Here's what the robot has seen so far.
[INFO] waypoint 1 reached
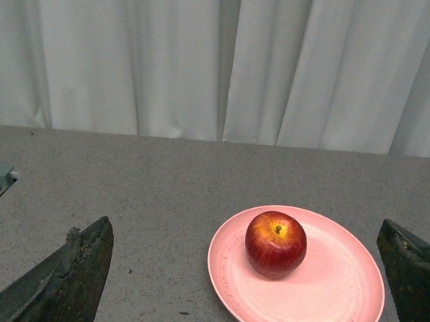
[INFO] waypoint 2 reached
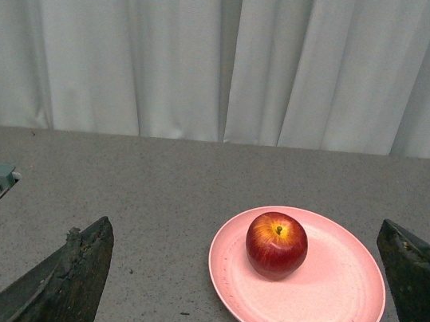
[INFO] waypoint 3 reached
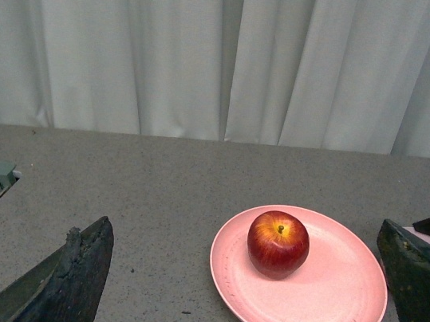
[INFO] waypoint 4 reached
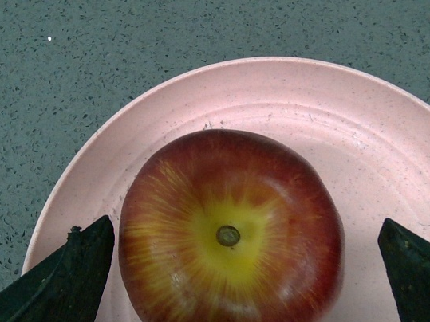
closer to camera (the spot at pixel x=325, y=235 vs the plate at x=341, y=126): the spot at pixel x=325, y=235
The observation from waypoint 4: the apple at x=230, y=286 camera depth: 86 millimetres
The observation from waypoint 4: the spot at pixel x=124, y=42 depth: 211 millimetres
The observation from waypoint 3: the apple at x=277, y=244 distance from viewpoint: 382 millimetres
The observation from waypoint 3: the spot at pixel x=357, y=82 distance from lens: 661 millimetres
